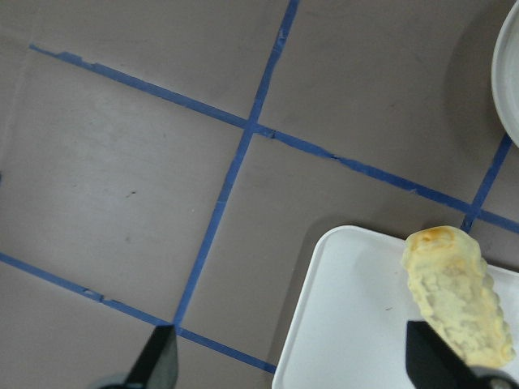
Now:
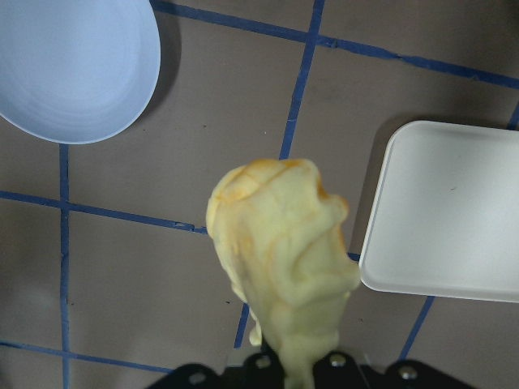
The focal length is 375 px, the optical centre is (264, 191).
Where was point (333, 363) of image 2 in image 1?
on the gripper
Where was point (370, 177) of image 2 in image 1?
[297, 278]
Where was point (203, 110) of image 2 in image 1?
[134, 176]
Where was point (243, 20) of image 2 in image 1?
[186, 98]
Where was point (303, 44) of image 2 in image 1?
[241, 130]
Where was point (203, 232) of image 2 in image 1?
[114, 305]
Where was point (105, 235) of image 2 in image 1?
[10, 288]
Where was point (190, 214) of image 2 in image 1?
[102, 282]
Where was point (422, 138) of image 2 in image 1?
[355, 245]
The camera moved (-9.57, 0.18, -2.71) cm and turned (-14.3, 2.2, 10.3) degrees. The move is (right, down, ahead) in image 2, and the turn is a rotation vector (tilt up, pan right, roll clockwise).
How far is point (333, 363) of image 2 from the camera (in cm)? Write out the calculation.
In image 1: it moves with the camera, so can't triangulate
Depth by eye ≈ 11.4 cm
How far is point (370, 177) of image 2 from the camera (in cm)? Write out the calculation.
In image 1: (297, 278)
Lens distortion: small
With the camera's turn undone = (297, 278) rotated by (14.3, -2.2, -10.3) degrees = (288, 177)
Disparity in x = 288 - 370 = -82 px
Pixels from centre = 288 - 264 = 24 px
Depth = (focal length · move right - pixels from centre · move ahead) / disparity = (375 · (-9.57) - 24 · (-2.71)) / (-82) = (-3588.75 - (-65.04)) / (-82) = -3523.71 / (-82) = 43.0 cm
